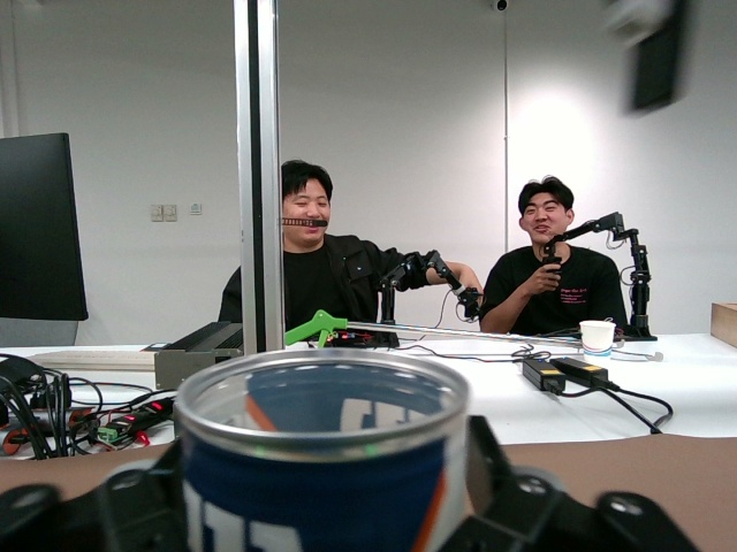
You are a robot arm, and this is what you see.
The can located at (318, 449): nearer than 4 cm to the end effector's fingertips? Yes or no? no
